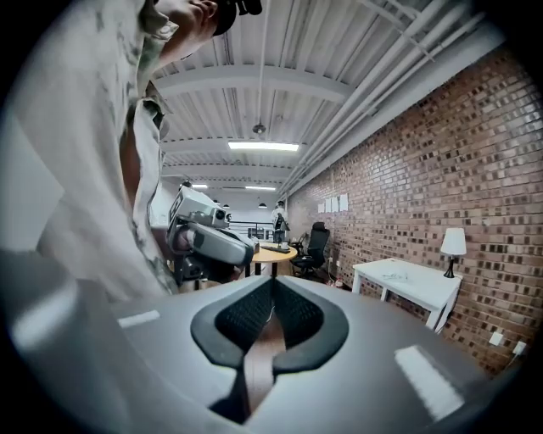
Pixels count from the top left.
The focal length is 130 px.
From this vantage point, how far off is pixel (226, 110), in feet? Reply in plain English.
It's roughly 5.7 feet from the lens.
For this image, determine the depth of pixel (321, 274). (Unit: feet) Reply in plain English.
I'd say 7.9 feet.
What's the depth to pixel (165, 179), in feet? Reply in plain English.
13.5 feet from the camera.
What distance separates pixel (226, 110) from pixel (368, 146), in feet? Reply in plain English.
Somewhere around 7.5 feet.
does pixel (368, 146) exceed 2 feet in distance from the camera
yes
